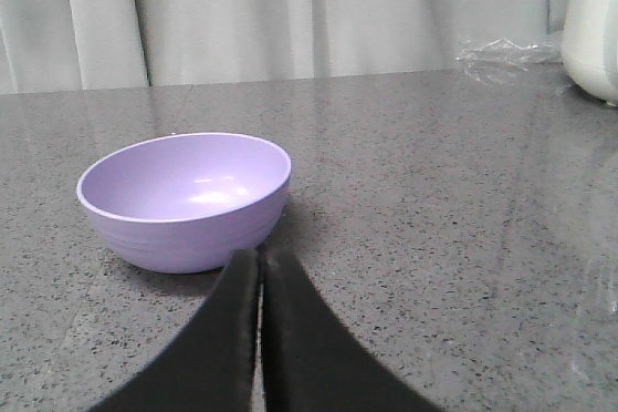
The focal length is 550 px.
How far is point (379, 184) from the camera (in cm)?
44.0
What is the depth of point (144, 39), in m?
0.77
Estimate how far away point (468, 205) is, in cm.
39.8
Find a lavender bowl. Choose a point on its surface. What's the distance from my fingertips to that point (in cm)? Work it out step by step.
Where the fingertips would meet: pixel (262, 290), depth: about 12.0 cm
Lavender bowl: pixel (177, 202), depth: about 39.0 cm
Forward = object depth - fingertip depth = 39.0 - 12.0 = 27.0 cm
Right of the fingertips: about -6.0 cm
Down from the fingertips: about 0.5 cm
Distance = sqrt(forward^2 + right^2 + down^2) = sqrt(27.0^2 + (-6.0)^2 + 0.5^2) = 27.7 cm
